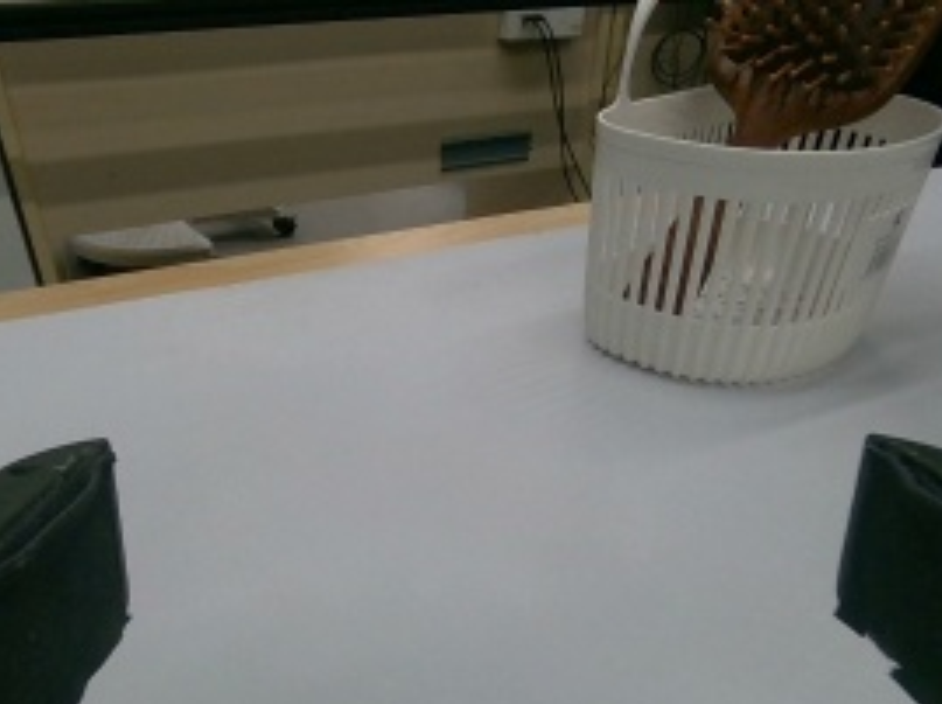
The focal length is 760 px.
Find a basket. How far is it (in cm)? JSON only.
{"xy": [740, 236], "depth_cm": 28.5}
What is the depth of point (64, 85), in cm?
122.8
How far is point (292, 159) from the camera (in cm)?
144.5
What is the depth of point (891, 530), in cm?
8.3
